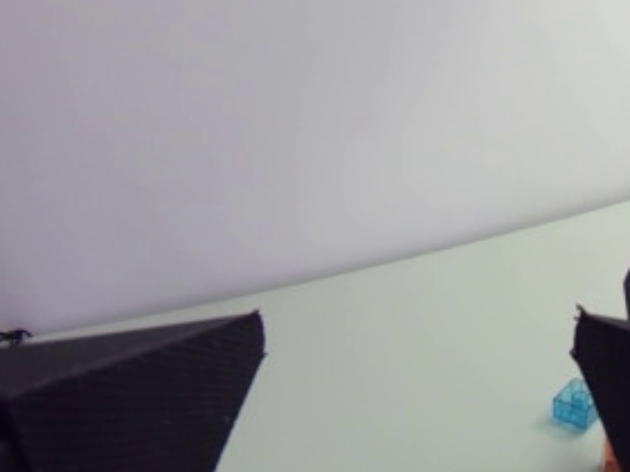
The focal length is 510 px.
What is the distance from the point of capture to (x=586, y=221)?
68.6 centimetres

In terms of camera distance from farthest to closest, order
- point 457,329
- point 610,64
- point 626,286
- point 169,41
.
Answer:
1. point 610,64
2. point 169,41
3. point 457,329
4. point 626,286

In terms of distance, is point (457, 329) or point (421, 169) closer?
point (457, 329)

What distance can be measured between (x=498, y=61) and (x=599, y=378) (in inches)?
25.72

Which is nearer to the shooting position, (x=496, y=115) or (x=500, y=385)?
(x=500, y=385)

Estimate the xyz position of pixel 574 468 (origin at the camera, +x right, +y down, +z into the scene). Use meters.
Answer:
(0.171, 0.168, 0.297)

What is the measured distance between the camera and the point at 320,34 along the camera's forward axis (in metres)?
0.627

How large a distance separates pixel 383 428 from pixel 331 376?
0.100 metres

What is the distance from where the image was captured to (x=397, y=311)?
58.1cm

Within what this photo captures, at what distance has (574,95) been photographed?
67.7 centimetres

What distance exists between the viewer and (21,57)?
1.964ft

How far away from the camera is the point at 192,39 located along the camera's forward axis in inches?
24.25

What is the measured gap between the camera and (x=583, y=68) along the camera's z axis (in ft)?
2.180

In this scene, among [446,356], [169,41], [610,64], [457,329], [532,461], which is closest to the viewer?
[532,461]

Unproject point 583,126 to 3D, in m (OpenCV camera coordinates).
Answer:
(0.409, -0.166, 0.694)

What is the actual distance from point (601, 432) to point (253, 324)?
13.01 inches

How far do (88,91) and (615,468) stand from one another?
2.298 feet

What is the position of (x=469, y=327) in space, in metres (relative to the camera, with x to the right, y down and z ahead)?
(0.158, 0.097, 0.510)

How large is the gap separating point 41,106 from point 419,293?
56.6 centimetres

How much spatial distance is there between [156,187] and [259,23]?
0.842 ft

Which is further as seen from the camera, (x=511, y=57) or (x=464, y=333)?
(x=511, y=57)

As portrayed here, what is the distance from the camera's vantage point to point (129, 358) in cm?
6.8

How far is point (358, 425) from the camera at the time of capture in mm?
410
